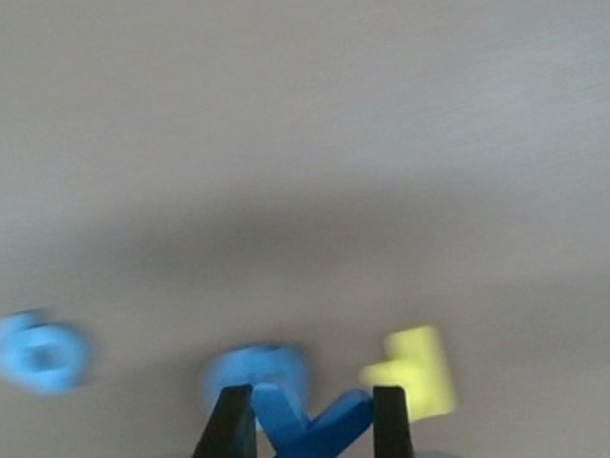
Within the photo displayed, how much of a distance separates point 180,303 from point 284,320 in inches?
1.59

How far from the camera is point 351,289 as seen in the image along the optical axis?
25.2 cm

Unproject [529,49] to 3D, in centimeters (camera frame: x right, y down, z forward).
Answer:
(8.3, -6.6, 23.6)

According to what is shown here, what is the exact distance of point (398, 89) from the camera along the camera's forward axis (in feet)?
0.802

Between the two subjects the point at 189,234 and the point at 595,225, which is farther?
the point at 189,234

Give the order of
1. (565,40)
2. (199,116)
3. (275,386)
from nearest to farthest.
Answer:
(275,386) → (565,40) → (199,116)

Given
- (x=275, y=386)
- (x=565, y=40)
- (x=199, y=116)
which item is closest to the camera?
(x=275, y=386)

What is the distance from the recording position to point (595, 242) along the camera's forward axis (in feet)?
0.776

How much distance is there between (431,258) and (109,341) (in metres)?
0.127

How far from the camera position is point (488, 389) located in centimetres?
24.7

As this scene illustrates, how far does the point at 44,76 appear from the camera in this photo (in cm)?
26.4

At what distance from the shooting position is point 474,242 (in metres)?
0.244

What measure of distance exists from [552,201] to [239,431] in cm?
14.9

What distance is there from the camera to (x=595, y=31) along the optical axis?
0.759 feet

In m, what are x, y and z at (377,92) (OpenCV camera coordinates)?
(0.027, -0.051, 0.246)

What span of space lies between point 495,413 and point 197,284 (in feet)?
0.397

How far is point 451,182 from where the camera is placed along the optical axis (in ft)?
0.801

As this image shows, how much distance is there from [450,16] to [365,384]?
0.140m

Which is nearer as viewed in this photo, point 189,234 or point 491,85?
point 491,85

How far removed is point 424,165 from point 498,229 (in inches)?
1.42

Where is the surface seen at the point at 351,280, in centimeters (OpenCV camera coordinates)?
(1.8, 1.9, 25.2)

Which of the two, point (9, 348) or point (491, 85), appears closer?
point (491, 85)

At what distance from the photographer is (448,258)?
0.246 m
